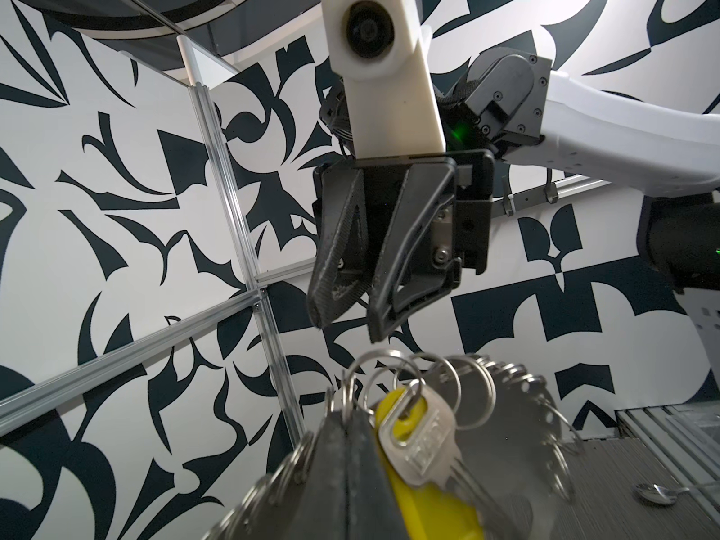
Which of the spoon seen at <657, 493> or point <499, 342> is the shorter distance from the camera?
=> the spoon seen at <657, 493>
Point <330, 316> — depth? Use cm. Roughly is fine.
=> ~13 cm
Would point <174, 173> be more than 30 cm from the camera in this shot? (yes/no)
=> yes
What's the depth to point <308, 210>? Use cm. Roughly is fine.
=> ~74 cm
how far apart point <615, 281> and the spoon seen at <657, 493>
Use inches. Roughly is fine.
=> ~13 in
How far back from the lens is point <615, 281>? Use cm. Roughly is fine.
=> ~61 cm
